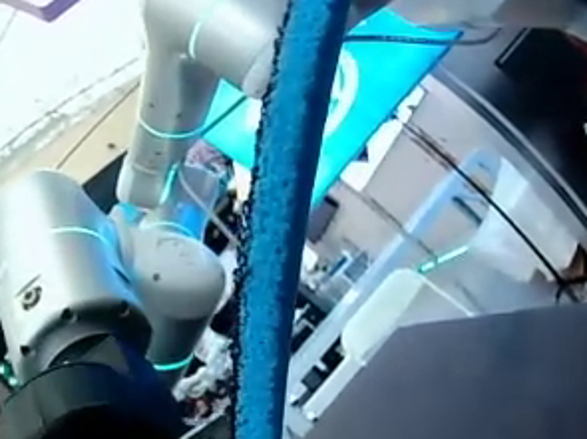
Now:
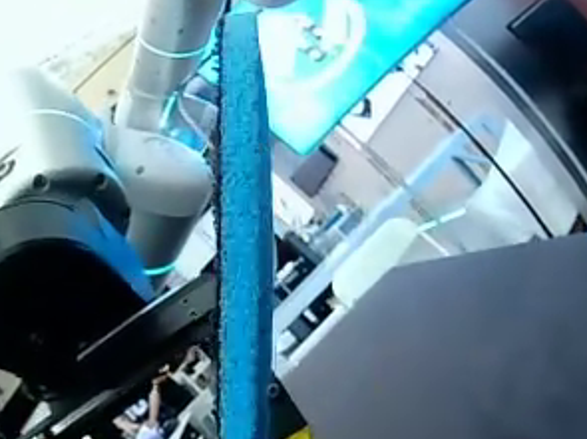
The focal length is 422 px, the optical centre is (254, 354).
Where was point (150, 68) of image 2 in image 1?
[150, 147]
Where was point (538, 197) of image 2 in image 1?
[537, 232]
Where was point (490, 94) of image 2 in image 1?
[482, 132]
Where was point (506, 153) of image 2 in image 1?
[503, 192]
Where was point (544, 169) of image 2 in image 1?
[540, 203]
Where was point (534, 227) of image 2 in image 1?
[534, 261]
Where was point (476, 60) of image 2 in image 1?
[466, 100]
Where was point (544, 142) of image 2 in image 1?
[538, 175]
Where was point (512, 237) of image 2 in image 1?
[513, 274]
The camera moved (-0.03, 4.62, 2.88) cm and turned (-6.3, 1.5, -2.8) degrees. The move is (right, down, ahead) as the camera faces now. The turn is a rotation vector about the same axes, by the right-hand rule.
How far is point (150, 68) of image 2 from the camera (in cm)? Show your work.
In image 1: (150, 147)
Lens distortion: too large to triangulate
Depth by eye ~ 47.2 cm
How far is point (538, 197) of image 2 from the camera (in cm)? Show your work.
In image 1: (537, 232)
Lens distortion: too large to triangulate
Depth by eye ~ 148.6 cm
